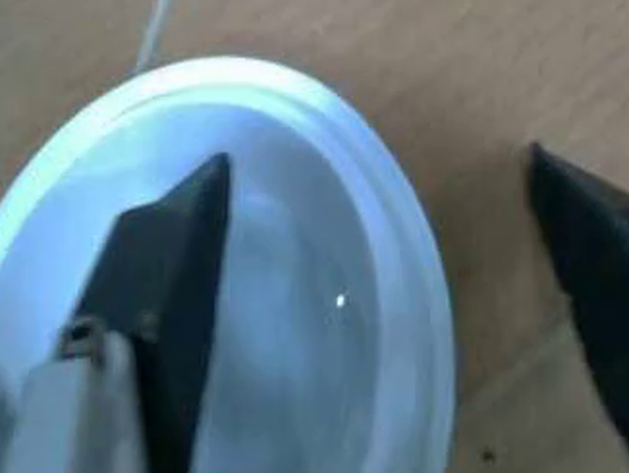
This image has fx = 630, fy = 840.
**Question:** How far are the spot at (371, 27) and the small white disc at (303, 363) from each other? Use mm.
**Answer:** 60 mm

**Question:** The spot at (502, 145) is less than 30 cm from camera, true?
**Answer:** yes

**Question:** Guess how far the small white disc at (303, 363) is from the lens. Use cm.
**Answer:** 14 cm

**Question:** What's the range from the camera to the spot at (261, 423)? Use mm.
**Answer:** 137 mm

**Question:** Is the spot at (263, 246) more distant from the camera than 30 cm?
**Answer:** no

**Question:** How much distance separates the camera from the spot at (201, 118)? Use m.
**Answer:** 0.14 m

